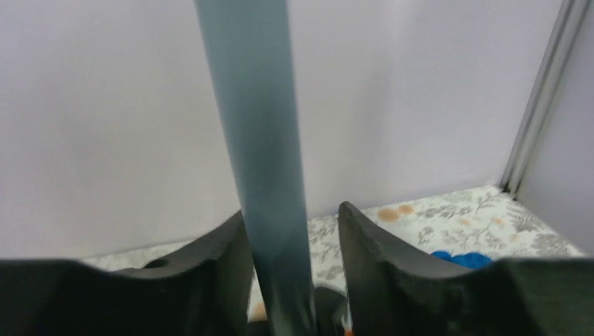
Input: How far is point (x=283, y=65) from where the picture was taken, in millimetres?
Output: Somewhere near 62 millimetres.
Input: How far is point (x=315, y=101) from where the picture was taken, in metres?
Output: 0.478 metres or so.
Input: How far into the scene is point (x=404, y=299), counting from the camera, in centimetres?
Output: It's about 5.6 centimetres away.
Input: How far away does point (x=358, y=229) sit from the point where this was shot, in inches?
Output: That's 4.1 inches.
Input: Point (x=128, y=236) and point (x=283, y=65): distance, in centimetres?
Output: approx 58.5 centimetres
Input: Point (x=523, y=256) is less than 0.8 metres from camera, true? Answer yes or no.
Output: Yes
